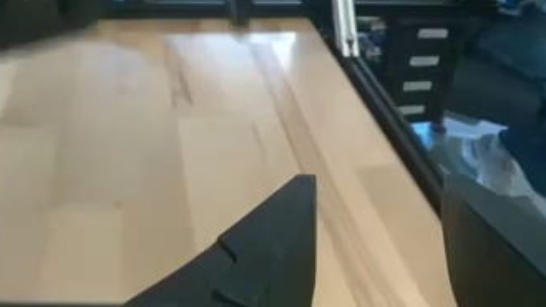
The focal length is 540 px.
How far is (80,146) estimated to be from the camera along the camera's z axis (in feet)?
1.490

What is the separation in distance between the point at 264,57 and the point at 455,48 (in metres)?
0.325

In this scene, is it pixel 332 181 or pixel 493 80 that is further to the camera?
pixel 493 80

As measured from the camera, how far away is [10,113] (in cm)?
48.0

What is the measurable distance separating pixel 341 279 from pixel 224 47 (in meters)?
0.331

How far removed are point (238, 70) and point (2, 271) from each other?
0.978 feet

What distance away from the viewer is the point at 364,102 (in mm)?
556

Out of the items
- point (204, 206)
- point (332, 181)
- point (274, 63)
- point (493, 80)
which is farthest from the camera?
point (493, 80)

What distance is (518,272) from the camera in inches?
2.77

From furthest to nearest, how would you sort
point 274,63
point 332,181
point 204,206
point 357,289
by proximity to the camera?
point 274,63
point 332,181
point 204,206
point 357,289

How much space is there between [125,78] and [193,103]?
78mm

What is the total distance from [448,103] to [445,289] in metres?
0.601

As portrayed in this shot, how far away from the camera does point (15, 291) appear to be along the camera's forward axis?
0.345 m

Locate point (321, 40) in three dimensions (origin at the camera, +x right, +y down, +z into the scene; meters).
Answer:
(0.060, -0.139, 0.649)

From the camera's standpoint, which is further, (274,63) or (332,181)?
(274,63)

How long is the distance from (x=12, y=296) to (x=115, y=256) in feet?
0.199

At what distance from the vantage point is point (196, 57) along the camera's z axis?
58.5 centimetres

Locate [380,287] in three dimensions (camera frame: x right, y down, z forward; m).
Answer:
(0.073, 0.090, 0.364)

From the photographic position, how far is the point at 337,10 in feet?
2.050

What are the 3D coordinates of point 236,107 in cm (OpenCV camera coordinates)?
(-3.4, -4.5, 51.7)

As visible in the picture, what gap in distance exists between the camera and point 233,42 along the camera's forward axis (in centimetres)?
62.1

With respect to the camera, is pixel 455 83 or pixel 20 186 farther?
pixel 455 83

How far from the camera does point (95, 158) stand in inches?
17.42
